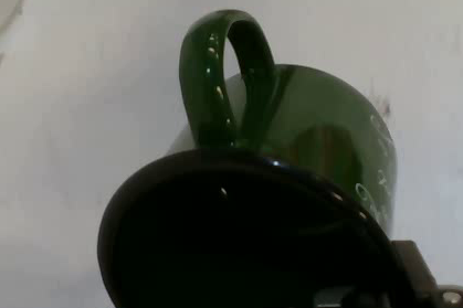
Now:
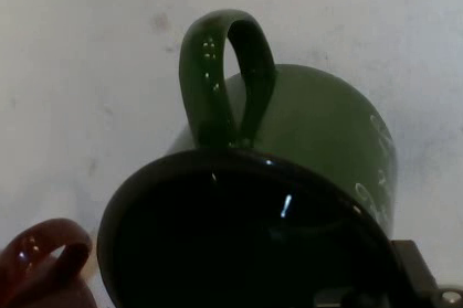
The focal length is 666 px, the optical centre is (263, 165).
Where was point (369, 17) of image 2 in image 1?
[407, 209]
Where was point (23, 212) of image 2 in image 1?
[80, 296]
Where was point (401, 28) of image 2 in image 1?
[430, 224]
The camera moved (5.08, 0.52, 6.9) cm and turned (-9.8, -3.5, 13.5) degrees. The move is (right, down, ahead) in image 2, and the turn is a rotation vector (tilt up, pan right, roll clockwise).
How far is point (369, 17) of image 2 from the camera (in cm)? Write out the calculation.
Same point in image 1: (407, 209)
Lens distortion: small
Corrected for the turn = (407, 209) rotated by (9.8, 3.5, -13.5) degrees = (444, 55)
Parallax in x = 444 - 369 = 75 px
Pixels from centre = 444 - 263 = 181 px
Depth = (focal length * move right - pixels from centre * move ahead) / parallax = (666 * 5.08 - 181 * 6.9) / 75 = (3383.28 - 1248.9) / 75 = 2134.38 / 75 = 28.5 cm
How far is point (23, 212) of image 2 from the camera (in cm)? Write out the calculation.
Same point in image 1: (80, 296)
Lens distortion: small
Corrected for the turn = (80, 296) rotated by (9.8, 3.5, -13.5) degrees = (148, 213)
Parallax in x = 148 - 23 = 125 px
Pixels from centre = 148 - 263 = -115 px
Depth = (focal length * move right - pixels from centre * move ahead) / parallax = (666 * 5.08 - (-115) * 6.9) / 125 = (3383.28 - (-793.5)) / 125 = 4176.78 / 125 = 33.4 cm
